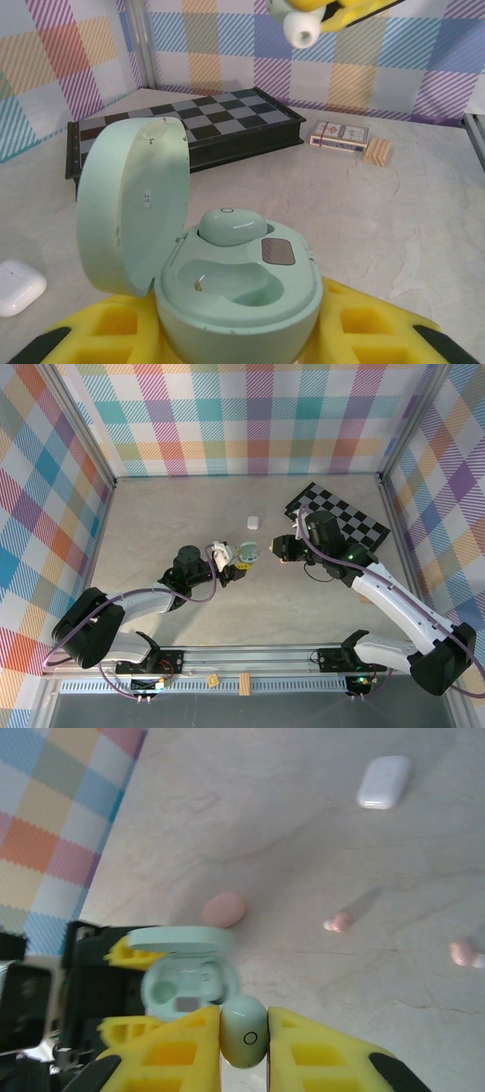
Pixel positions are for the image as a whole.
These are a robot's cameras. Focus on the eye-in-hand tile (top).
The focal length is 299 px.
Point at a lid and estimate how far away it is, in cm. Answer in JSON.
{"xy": [132, 206], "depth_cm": 7.1}
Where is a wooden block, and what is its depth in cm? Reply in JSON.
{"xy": [377, 151], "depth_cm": 44.8}
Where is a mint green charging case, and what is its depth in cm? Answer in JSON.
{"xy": [239, 284], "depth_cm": 6.8}
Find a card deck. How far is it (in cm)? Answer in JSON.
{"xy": [341, 136], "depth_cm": 47.7}
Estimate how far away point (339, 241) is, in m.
0.33
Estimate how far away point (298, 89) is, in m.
0.68
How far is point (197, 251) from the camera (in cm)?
7.7
